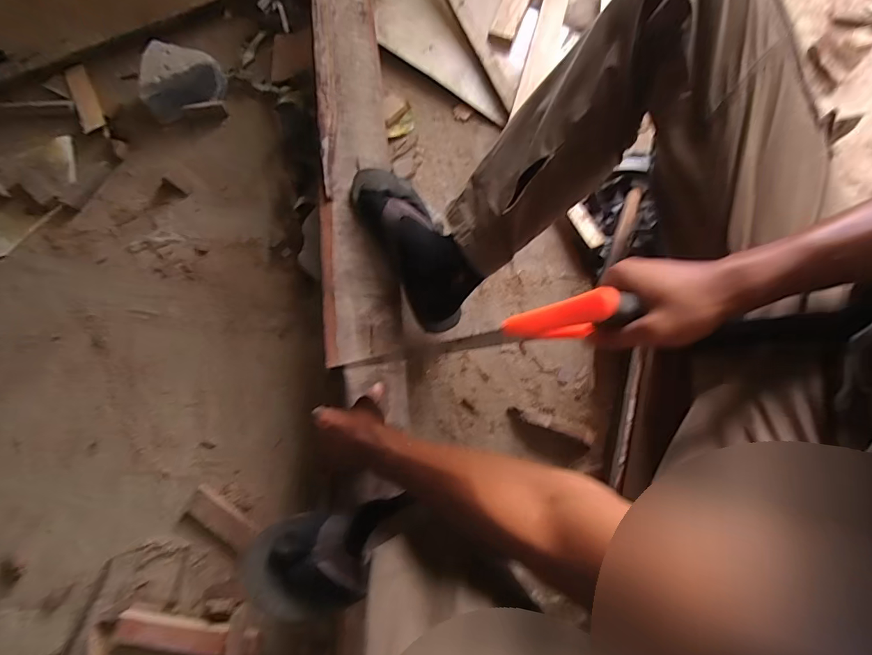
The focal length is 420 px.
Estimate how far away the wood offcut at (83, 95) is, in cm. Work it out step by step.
Edges: (74, 66), (95, 131)
Real size ≈ 13.2 cm
Size in pixels = √((95 - 74)² + (131 - 66)²) = 68 px
Depth = focal length × real size / size in pixels = 420 × 13.2 / 68 = 81.5 cm
